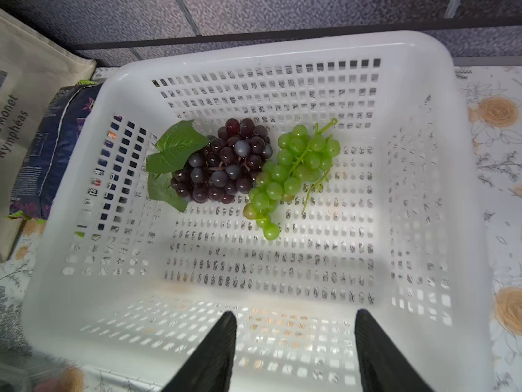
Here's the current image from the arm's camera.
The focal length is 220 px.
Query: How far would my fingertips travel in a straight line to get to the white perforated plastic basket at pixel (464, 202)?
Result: Around 13.2 cm, I'd say.
